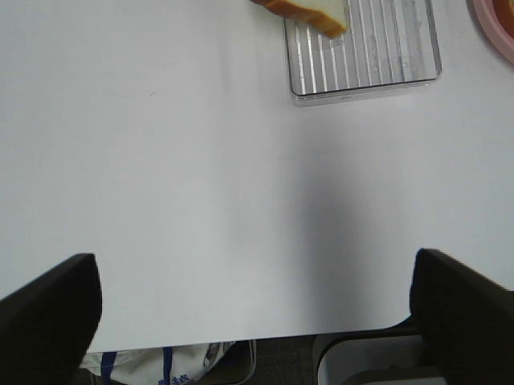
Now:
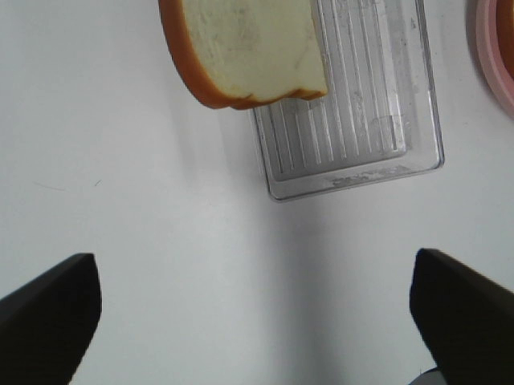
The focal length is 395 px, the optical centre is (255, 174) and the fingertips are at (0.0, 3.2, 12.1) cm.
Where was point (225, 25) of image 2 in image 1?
out of view
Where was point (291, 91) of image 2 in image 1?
[316, 11]
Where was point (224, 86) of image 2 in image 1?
out of view
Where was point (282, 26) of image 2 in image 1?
out of view
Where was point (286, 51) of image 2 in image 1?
out of view
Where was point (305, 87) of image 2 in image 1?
[327, 13]
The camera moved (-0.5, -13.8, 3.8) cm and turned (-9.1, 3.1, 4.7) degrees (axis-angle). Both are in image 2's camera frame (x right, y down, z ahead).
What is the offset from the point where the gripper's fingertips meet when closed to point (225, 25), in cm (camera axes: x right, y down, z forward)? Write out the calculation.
In image 1: out of view, so can't triangulate
Depth ≈ 23.7 cm
Right of the camera = (x − centre x) × depth ÷ focal length = (225 − 255) × 23.7 ÷ 395 = -1.8 cm
Down from the camera = (y − centre y) × depth ÷ focal length = (25 − 174) × 23.7 ÷ 395 = -8.9 cm
From the fingertips = (right, down, depth) − fingertips = (-1.8, -8.9, 23.7) − (0.0, 3.2, 12.1) = (-1.8, -12.1, 11.6) cm
Between the fingers? no
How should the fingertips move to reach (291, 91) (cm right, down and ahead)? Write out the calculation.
In image 1: (316, 11)
Lens distortion: small
Without the rotation = (316, 11) rotated by (9.1, -3.1, -4.7) degrees = (281, -71)
Disparity in y = -71 − 91 = -162 px
Pixels from centre = -71 − 174 = -245 px
Depth = (focal length × move down − pixels from centre × move ahead) ÷ disparity = (395 × (-13.8) − (-245) × 3.8) ÷ (-162) = (-5451 − (-931)) ÷ (-162) = -4520 ÷ (-162) = 27.9 cm
Right of the camera = (x − centre x) × depth ÷ focal length = (291 − 255) × 27.9 ÷ 395 = 2.5 cm
Down from the camera = (y − centre y) × depth ÷ focal length = (91 − 174) × 27.9 ÷ 395 = -5.9 cm
From the fingertips = (right, down, depth) − fingertips = (2.5, -5.9, 27.9) − (0.0, 3.2, 12.1) = (2.5, -9.1, 15.8) cm
Between the fingers? no
